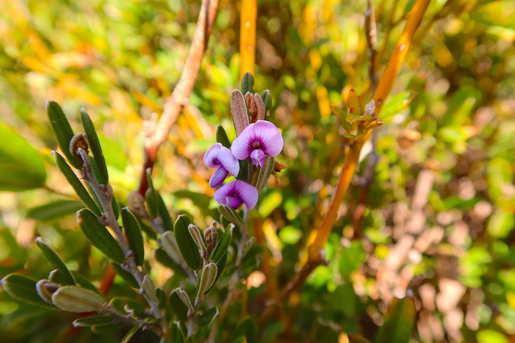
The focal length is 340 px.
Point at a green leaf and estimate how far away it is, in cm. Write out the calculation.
Pixel: (94, 145)
Edges: (82, 107), (106, 183)
Size in the image = √((106 - 82)² + (183 - 107)²) = 80 px
Actual size ≈ 1.7 cm
Depth = focal length × actual size / size in the image = 340 × 1.7 / 80 = 7.2 cm
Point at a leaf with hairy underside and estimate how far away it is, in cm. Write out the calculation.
Pixel: (133, 235)
Edges: (125, 207), (142, 264)
Size in the image = √((142 - 125)² + (264 - 207)²) = 59 px
Actual size ≈ 1.3 cm
Depth = focal length × actual size / size in the image = 340 × 1.3 / 59 = 7.5 cm
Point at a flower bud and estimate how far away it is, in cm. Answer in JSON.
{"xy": [210, 237], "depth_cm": 6.7}
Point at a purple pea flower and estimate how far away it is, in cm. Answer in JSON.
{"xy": [258, 142], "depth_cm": 6.6}
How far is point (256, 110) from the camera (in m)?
0.07
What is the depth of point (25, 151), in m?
0.09
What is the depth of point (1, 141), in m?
0.09
